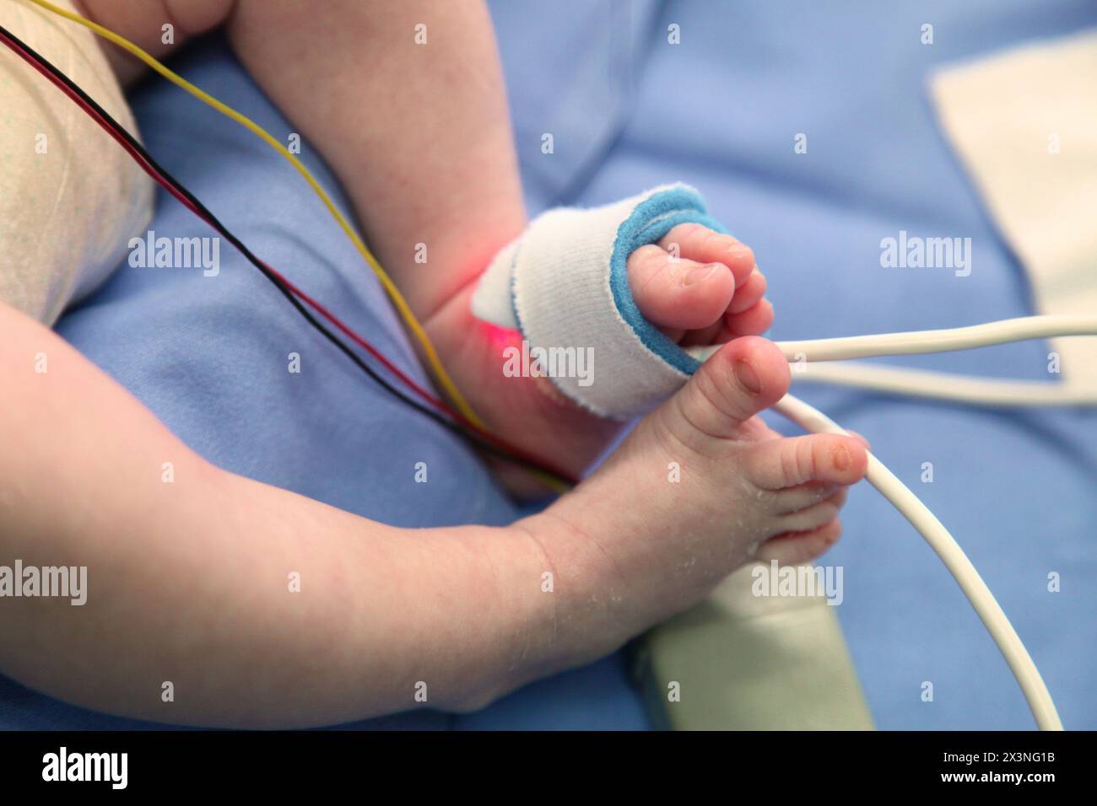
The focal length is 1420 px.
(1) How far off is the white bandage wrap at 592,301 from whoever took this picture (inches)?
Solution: 10.3 inches or so.
